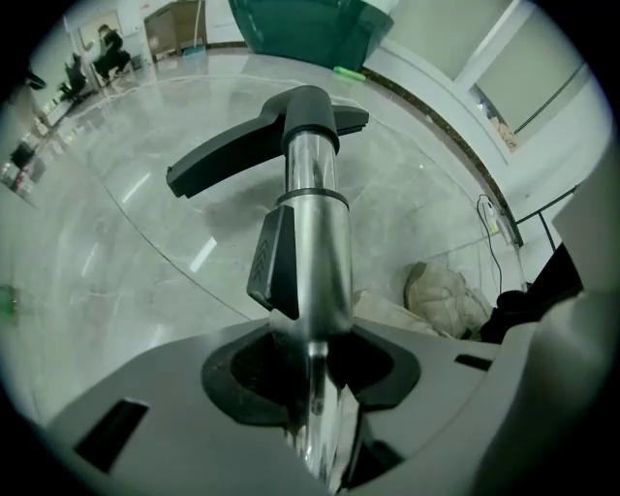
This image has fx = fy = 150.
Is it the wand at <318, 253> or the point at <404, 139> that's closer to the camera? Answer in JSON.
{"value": "wand at <318, 253>"}
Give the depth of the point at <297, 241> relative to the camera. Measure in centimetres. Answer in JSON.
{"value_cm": 7.4}
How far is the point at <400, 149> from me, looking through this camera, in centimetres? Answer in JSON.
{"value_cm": 33.8}
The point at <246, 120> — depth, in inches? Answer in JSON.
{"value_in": 9.1}
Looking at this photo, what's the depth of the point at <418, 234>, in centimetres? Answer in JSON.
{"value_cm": 23.6}
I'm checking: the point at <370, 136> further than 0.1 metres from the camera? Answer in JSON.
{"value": true}
